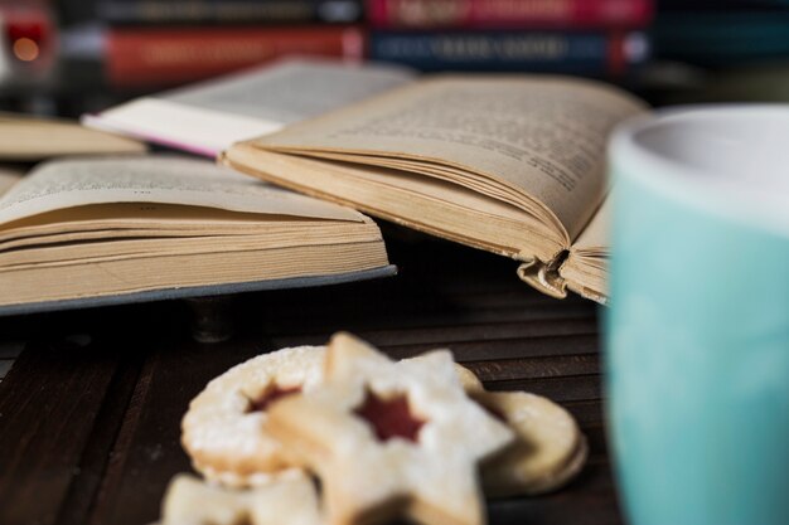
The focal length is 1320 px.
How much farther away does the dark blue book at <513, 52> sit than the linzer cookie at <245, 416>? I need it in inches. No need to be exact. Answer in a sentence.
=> Behind the linzer cookie at <245, 416>, at a greater camera distance, sits the dark blue book at <513, 52>, by 20 inches.
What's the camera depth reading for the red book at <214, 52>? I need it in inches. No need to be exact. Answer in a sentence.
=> The z-distance from the camera to the red book at <214, 52> is 35 inches.
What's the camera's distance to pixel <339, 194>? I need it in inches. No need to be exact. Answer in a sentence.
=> Measured from the camera, pixel <339, 194> is 20 inches away.
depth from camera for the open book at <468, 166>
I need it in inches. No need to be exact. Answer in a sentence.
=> In camera coordinates, the open book at <468, 166> has a depth of 19 inches.
